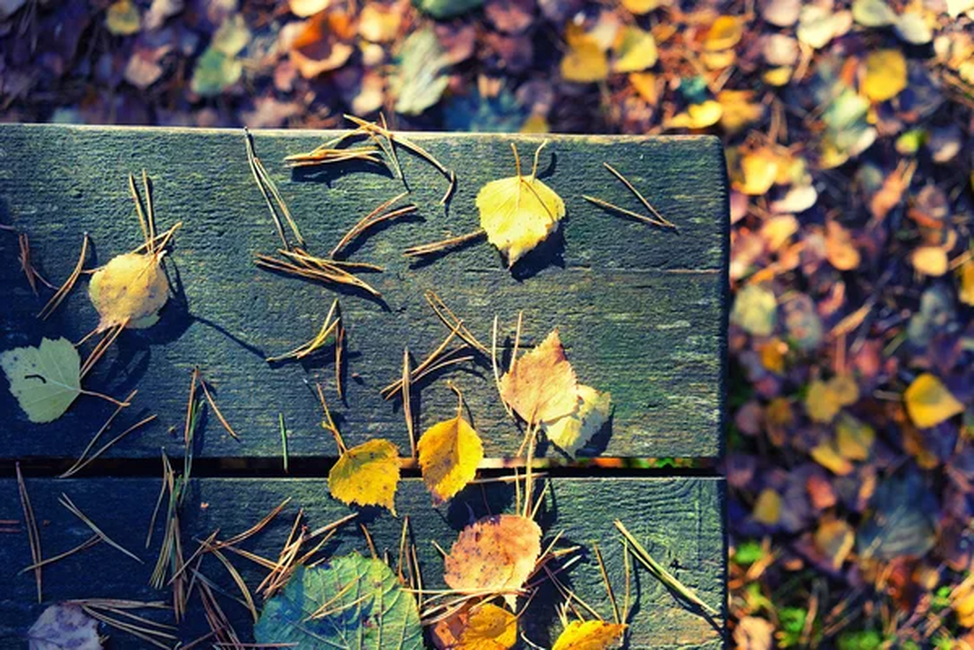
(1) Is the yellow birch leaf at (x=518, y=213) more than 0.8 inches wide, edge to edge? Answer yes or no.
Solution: yes
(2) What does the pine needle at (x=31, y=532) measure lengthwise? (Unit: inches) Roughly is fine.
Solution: 2 inches
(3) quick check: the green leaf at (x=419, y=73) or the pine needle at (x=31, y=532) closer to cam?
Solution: the pine needle
